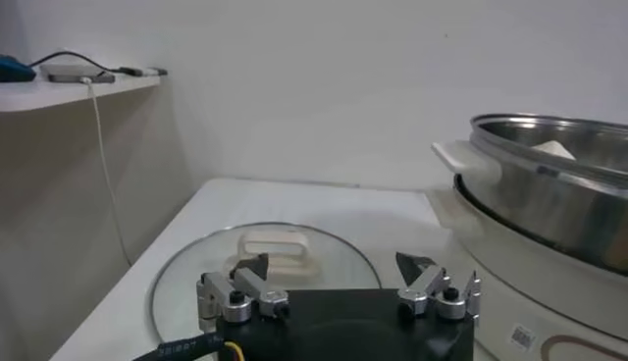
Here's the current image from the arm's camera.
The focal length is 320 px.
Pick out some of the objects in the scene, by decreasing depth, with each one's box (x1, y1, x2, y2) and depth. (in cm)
- white electric cooker: [52, 180, 628, 361], 59.4 cm
- gray electronic device: [40, 65, 115, 83], 46.2 cm
- glass pot lid: [148, 223, 381, 341], 40.1 cm
- white shelf: [0, 75, 160, 113], 37.6 cm
- white electric cooker: [427, 184, 628, 361], 27.9 cm
- stainless steel steamer pot: [433, 114, 628, 276], 24.5 cm

